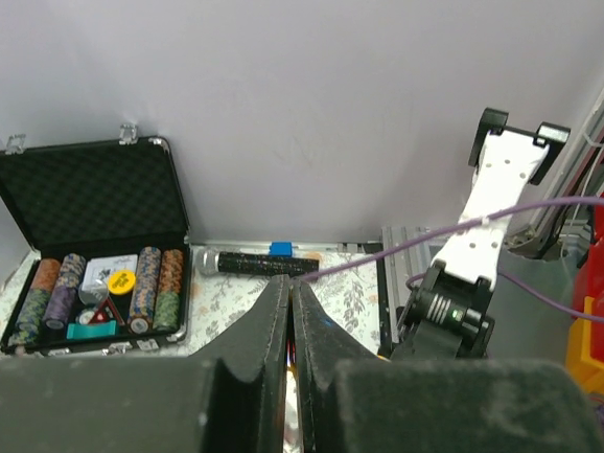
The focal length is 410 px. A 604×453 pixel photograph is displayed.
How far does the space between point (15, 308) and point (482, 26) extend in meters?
0.846

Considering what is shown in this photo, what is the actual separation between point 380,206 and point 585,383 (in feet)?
1.382

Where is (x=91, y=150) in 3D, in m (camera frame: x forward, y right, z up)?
(0.662, -0.344, 0.124)

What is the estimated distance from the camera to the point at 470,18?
1.777 feet

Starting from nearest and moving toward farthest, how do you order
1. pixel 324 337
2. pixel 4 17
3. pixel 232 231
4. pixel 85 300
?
1. pixel 324 337
2. pixel 4 17
3. pixel 85 300
4. pixel 232 231

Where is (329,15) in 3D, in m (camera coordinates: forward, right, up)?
(0.543, 0.036, 0.277)

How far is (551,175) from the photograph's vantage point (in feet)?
2.327

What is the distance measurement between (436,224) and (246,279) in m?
0.387

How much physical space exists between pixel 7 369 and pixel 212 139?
690mm

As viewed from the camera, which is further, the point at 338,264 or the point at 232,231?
the point at 232,231

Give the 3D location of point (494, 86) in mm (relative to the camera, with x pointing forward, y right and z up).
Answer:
(607, 283, 205)

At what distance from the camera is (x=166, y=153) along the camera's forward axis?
2.245ft

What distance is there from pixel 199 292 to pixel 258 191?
216mm

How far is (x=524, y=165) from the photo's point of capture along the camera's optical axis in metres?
0.437

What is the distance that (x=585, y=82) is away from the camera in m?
0.596

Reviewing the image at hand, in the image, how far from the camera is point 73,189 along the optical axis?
0.704 m

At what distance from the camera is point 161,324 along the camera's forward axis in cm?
64.9

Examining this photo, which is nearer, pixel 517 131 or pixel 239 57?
pixel 517 131

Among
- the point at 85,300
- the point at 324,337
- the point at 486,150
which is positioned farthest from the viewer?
the point at 85,300

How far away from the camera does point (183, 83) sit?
623 mm

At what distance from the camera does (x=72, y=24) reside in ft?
1.881

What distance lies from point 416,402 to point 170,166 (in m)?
0.720

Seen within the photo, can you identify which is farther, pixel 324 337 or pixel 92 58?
pixel 92 58
